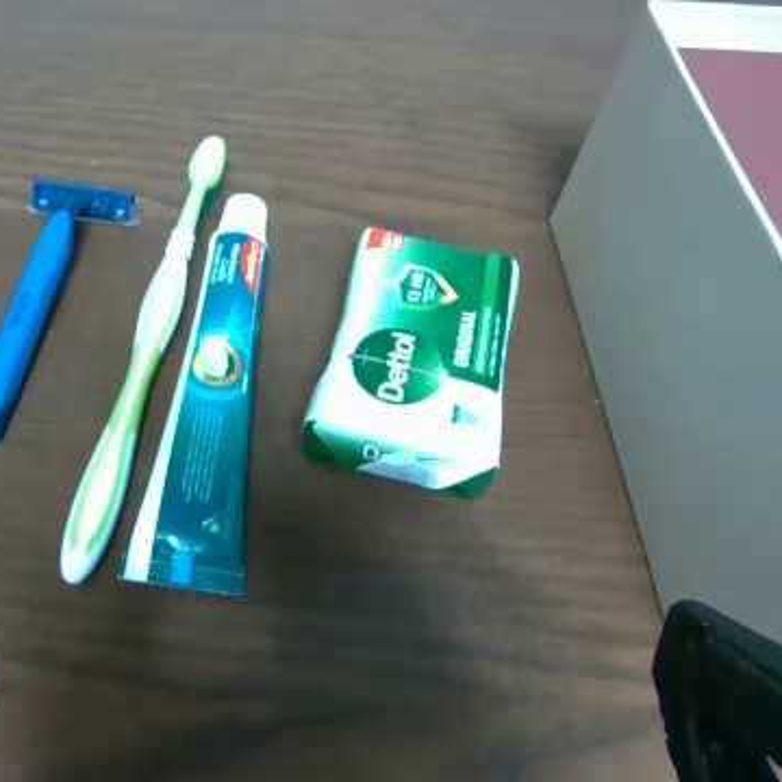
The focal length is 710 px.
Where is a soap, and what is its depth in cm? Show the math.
Pixel: (402, 415)
Endpoints: (335, 342), (502, 379)
Size in the image = sqrt((502 - 335)^2 + (379 - 342)^2) = 171 px
Actual size ≈ 5.2 cm
Distance = focal length * actual size / size in the image = 710 * 5.2 / 171 = 21.6 cm
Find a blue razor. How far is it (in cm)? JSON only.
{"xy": [70, 203], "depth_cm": 27.4}
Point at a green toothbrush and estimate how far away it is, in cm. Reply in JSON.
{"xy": [94, 511], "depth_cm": 20.2}
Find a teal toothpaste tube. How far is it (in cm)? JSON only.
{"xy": [185, 546], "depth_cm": 19.8}
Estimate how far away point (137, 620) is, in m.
0.194
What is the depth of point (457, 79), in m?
0.354
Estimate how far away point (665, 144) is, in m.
0.206
